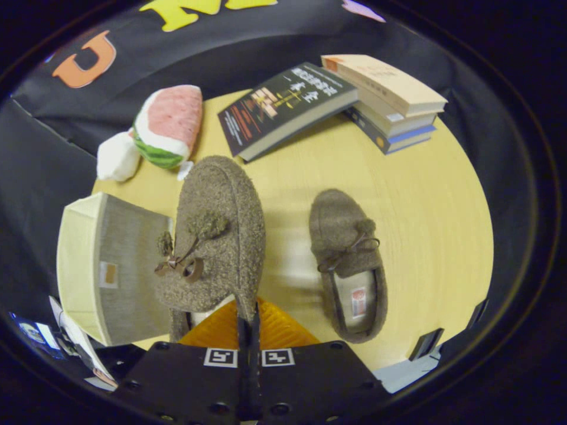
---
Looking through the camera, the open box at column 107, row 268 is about 15.7 cm away.
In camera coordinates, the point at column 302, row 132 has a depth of 36.7 cm.
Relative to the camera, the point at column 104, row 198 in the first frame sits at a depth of 17.4 cm.
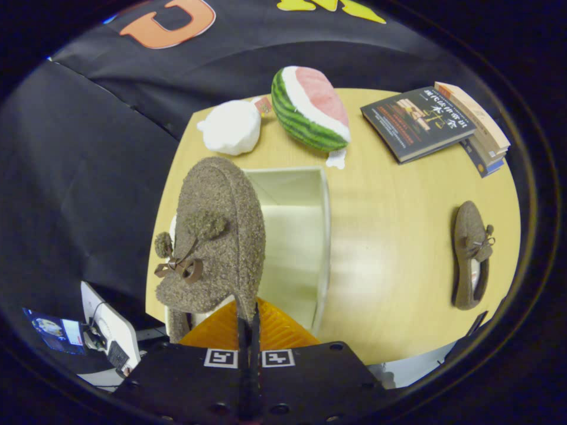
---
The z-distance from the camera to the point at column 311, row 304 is 29.0 cm.
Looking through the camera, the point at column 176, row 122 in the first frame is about 29.9 cm away.
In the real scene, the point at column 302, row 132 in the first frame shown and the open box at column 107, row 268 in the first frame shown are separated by 44.3 cm, point to point.
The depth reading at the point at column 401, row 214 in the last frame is 31.5 cm.
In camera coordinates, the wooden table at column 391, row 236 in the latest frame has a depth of 30.7 cm.
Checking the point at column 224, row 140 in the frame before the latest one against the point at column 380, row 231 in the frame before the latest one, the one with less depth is the point at column 380, row 231 in the frame before the latest one.
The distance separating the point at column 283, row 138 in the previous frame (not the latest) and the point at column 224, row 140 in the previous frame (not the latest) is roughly 15.3 cm.
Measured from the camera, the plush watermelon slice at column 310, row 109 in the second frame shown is 29.1 cm away.
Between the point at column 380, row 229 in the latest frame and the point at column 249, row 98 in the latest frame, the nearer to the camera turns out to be the point at column 380, row 229 in the latest frame.
